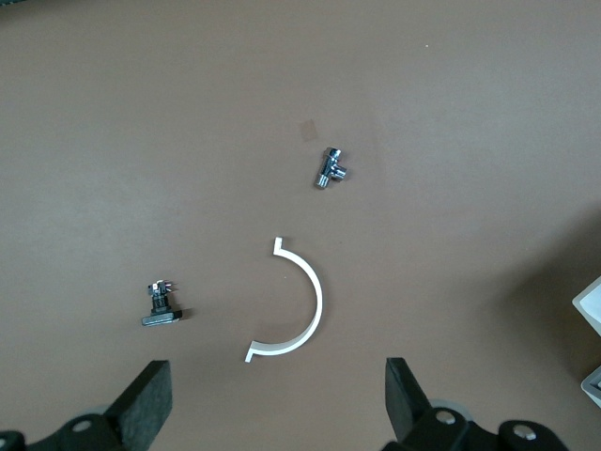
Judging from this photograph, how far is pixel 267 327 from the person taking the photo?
0.567 m

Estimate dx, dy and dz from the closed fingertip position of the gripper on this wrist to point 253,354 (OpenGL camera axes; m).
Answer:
(-0.069, -0.134, -0.405)

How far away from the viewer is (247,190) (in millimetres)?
559

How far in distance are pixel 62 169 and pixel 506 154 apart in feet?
2.248

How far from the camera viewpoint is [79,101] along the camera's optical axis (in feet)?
1.842

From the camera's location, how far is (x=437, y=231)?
552 mm

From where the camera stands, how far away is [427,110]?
1.787 ft

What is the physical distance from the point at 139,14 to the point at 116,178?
25.2cm

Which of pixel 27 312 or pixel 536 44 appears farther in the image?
pixel 27 312

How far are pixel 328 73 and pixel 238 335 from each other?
16.75 inches

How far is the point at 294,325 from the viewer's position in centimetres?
56.6

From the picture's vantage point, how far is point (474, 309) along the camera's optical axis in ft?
1.821

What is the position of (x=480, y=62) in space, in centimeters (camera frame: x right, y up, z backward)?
(26.4, 24.9, -53.9)

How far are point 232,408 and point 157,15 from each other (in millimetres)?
621

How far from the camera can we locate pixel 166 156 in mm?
561

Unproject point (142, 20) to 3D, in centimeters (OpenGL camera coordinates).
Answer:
(-24.7, 32.1, -55.2)

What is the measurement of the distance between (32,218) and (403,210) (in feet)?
1.911

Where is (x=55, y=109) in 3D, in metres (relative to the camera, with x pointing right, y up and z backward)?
(-0.387, 0.188, -0.563)

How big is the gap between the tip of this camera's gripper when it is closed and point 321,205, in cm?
40.6

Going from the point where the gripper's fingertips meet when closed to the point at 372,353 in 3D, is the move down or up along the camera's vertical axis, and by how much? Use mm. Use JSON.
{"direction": "down", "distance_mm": 130}

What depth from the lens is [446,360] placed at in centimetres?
56.0

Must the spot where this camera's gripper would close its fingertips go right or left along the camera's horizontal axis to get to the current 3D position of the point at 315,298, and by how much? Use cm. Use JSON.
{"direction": "right", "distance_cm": 2.8}

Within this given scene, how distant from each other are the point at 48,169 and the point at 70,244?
0.404 ft
